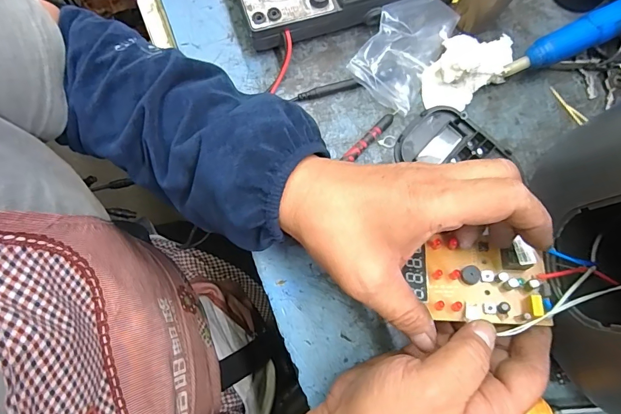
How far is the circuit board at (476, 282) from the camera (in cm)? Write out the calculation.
Edges: (404, 276), (547, 278)
Physical span ≈ 9.7 cm
Apparent span = √((547 - 404)² + (278 - 276)²) = 143 px
Focal length ≈ 390 px
Distance = focal length · physical span / apparent span = 390 · 9.7 / 143 = 26.5 cm
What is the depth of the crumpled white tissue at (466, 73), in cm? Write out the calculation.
Edges: (423, 71), (504, 70)
Physical span ≈ 7.0 cm
Apparent span = √((504 - 423)² + (71 - 70)²) = 81 px
Distance = focal length · physical span / apparent span = 390 · 7.0 / 81 = 33.7 cm
